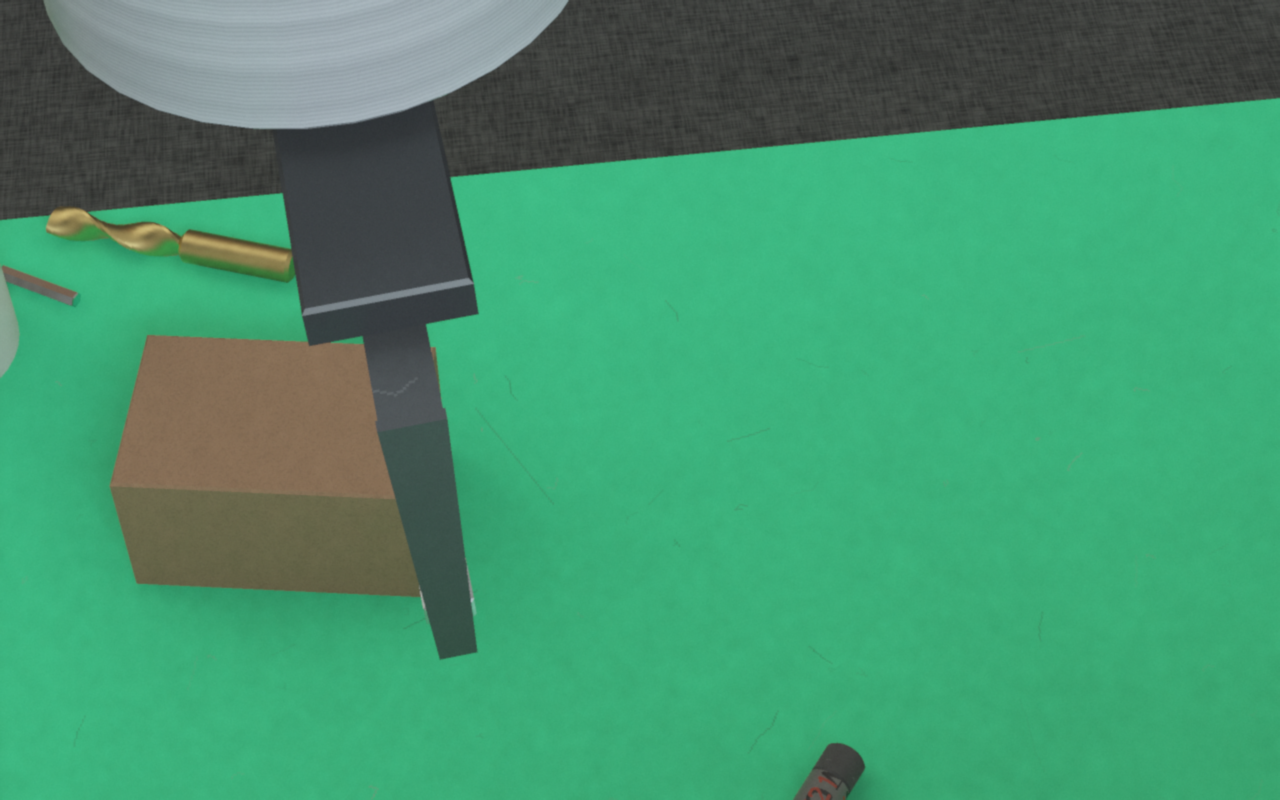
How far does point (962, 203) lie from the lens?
898 millimetres

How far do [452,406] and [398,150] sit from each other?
54.7 cm

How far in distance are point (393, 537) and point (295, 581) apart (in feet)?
0.134

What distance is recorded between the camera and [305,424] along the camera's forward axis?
2.533 ft

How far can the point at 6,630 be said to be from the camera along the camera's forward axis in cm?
78.7

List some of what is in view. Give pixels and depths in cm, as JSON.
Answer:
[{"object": "box", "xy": [258, 470], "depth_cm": 76.1}]

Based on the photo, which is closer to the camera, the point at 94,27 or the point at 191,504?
the point at 94,27

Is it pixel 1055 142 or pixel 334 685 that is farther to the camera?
pixel 1055 142

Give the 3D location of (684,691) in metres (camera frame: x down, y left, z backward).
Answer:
(0.087, -0.013, -0.770)

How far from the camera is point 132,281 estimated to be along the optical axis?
879mm

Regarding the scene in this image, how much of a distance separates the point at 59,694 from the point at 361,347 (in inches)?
5.44

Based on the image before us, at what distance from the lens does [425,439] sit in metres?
0.282

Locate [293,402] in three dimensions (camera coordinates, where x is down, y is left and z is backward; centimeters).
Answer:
(0.1, 10.5, -77.8)

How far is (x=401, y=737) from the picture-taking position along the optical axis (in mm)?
761

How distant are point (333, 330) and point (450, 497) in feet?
0.092

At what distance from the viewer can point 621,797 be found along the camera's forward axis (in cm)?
74.7

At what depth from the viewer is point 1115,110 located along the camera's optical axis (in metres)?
2.118
